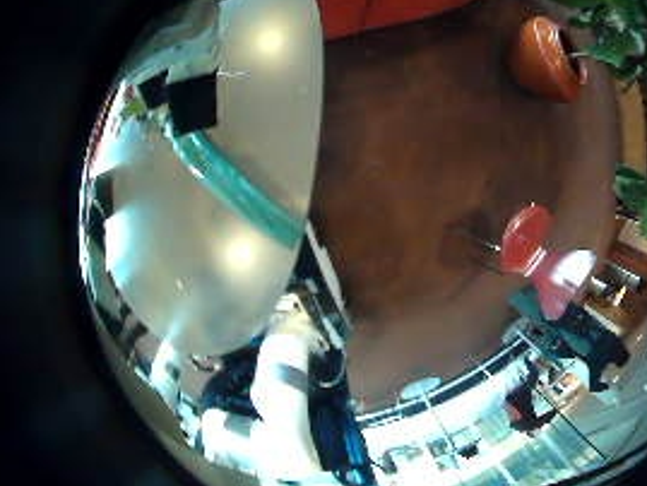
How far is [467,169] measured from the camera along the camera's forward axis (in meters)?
0.824

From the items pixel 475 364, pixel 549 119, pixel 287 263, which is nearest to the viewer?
pixel 287 263

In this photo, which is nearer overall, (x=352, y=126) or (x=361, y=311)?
(x=352, y=126)

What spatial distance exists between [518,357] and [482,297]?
199.0 cm

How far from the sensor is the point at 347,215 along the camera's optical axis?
1.031 metres

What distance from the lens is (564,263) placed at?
1.258ft

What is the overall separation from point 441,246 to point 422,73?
3.760 feet

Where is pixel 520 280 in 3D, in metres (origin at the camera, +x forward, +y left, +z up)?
(1.144, -2.036, -0.509)

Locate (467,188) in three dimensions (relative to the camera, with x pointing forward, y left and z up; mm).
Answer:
(873, -908, 354)

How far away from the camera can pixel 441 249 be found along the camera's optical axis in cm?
106.7

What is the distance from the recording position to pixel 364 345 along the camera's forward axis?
4.883 feet

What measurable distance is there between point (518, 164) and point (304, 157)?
158.7 centimetres

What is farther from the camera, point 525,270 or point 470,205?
point 470,205

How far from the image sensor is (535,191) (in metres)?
0.760

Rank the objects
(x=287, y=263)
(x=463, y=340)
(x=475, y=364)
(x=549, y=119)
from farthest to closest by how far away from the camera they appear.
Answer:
(x=475, y=364)
(x=463, y=340)
(x=549, y=119)
(x=287, y=263)

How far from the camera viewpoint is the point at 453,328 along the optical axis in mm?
1414

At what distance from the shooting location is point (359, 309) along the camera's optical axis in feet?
4.298

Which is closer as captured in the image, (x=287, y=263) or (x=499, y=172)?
(x=287, y=263)

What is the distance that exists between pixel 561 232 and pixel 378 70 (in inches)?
104.41

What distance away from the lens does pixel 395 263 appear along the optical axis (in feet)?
3.730

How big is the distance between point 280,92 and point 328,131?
782 mm

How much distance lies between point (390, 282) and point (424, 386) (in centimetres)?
196.3

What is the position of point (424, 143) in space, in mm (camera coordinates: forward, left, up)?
(813, -529, 576)
